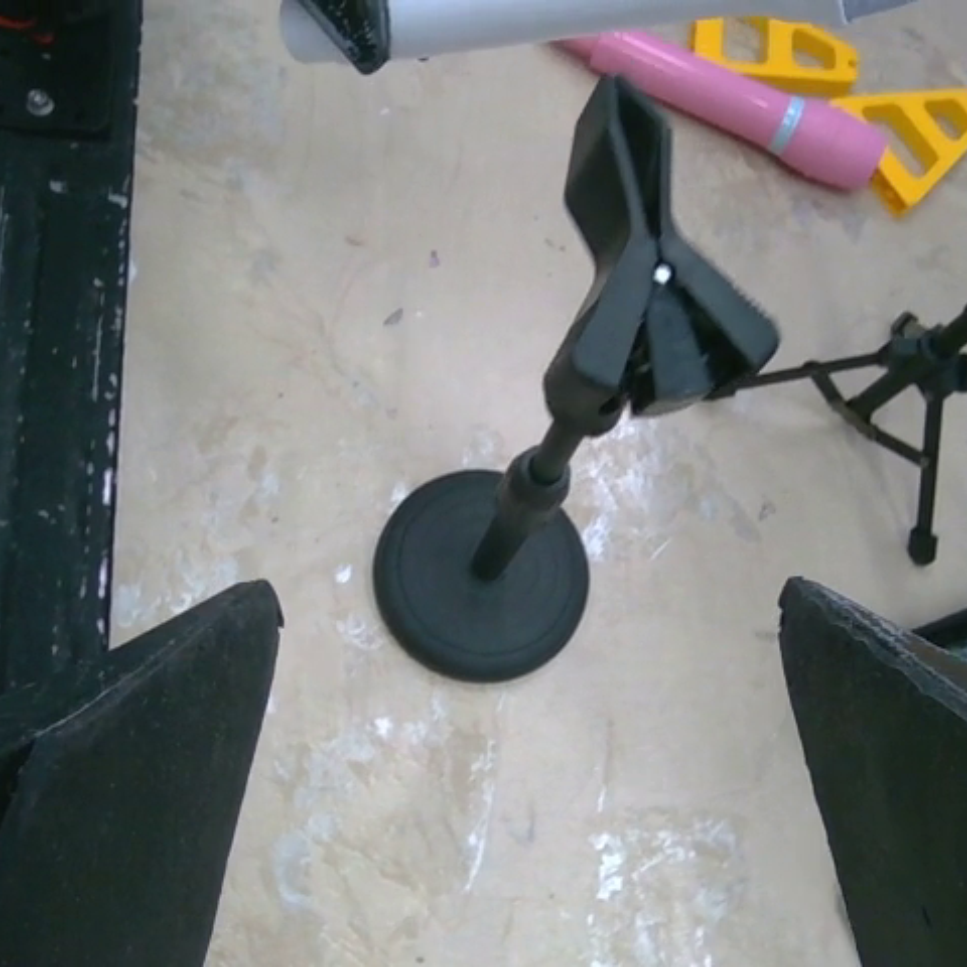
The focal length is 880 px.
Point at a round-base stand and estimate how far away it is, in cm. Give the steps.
Position in the image: (484, 629)
Opposite edges: (386, 523), (570, 636)
Size in pixels = sqrt((570 - 386)^2 + (636 - 523)^2) = 216 px
True size ≈ 10.8 cm
Distance = focal length * true size / size in pixels = 880 * 10.8 / 216 = 44.0 cm
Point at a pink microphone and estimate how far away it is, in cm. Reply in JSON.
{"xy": [829, 146], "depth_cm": 56.4}
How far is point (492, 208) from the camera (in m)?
0.53
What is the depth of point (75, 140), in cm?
48.1
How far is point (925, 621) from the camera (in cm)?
50.0
